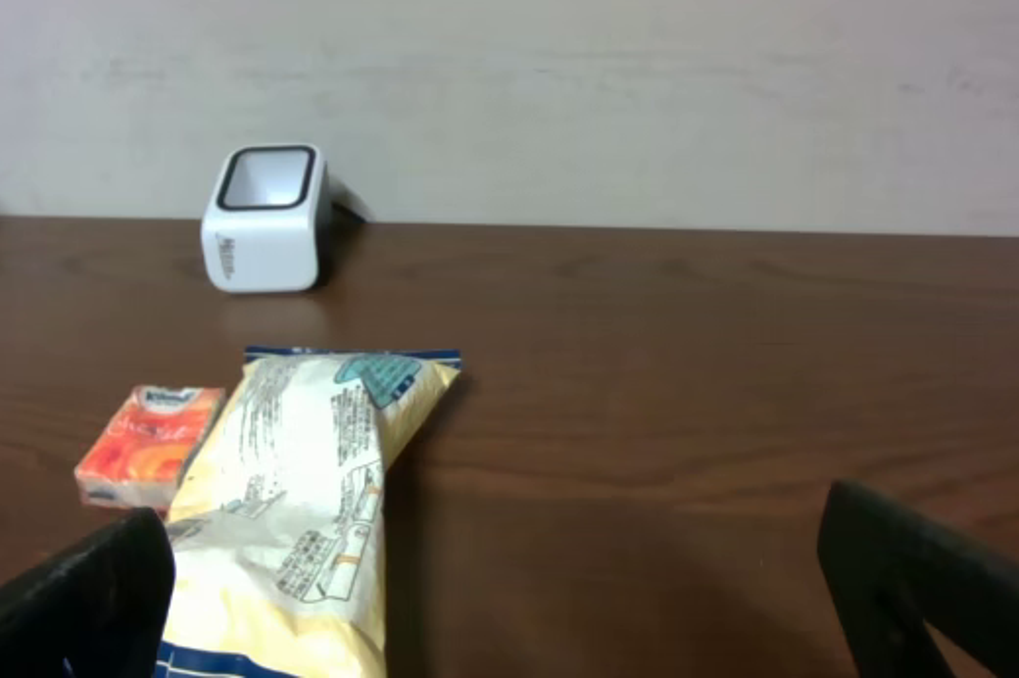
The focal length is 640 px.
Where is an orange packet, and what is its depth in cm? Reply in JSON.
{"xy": [126, 471], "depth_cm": 30.0}
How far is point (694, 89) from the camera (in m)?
0.52
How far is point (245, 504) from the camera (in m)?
0.27
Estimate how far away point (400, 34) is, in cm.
51.9
